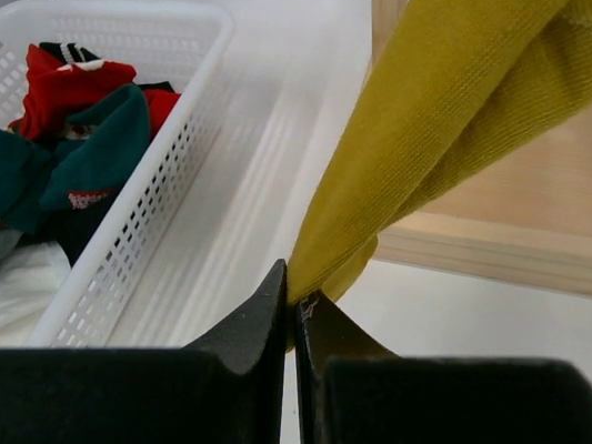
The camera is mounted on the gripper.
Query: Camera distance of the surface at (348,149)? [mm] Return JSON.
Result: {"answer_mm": 106}
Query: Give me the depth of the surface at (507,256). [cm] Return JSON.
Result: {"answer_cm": 27.6}
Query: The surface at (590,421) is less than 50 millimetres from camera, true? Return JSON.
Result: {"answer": true}
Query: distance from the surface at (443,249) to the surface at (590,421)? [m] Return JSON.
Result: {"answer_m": 0.269}
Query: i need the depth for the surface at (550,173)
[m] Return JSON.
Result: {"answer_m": 0.340}
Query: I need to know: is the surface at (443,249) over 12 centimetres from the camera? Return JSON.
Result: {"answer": true}
